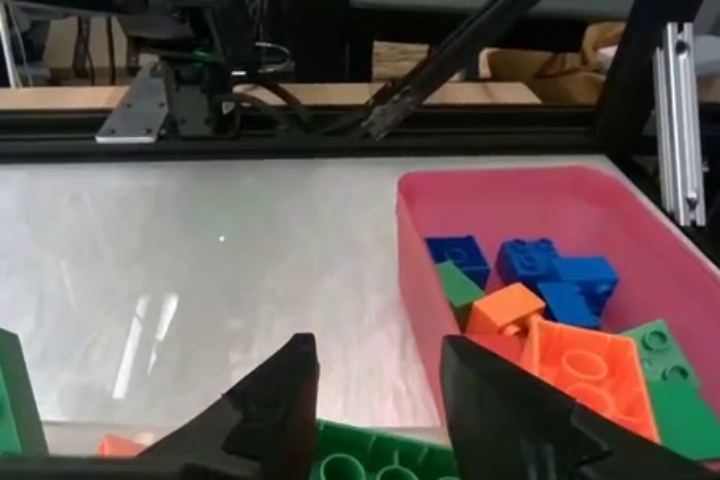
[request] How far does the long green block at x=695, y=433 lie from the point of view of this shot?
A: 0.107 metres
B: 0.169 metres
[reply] B
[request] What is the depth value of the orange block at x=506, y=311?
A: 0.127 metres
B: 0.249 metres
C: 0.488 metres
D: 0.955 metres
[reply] B
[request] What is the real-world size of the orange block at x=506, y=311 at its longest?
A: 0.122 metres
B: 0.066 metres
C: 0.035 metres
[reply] C
